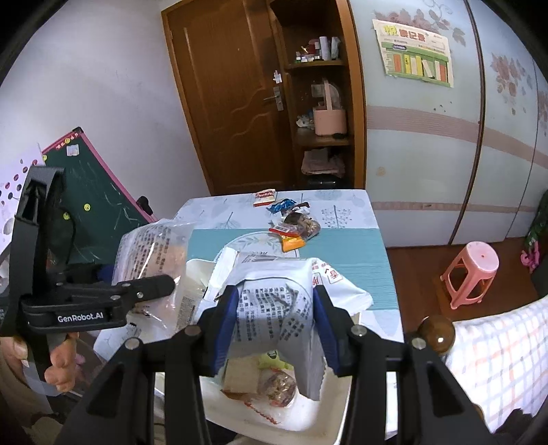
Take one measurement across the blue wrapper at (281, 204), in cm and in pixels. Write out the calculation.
True span ≈ 8.3 cm
Endpoints: (268, 209), (295, 201)
Span in the image = √((295 - 268)² + (209 - 201)²) = 28 px
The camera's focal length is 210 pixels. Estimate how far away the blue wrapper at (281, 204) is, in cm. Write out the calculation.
Depth = focal length · true span / span in the image = 210 · 8.3 / 28 = 62.3 cm
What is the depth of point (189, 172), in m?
1.61
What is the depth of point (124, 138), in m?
0.91
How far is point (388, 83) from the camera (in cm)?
63.8
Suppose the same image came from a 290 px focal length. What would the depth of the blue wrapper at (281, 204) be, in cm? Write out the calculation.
Depth = focal length · true span / span in the image = 290 · 8.3 / 28 = 86.0 cm
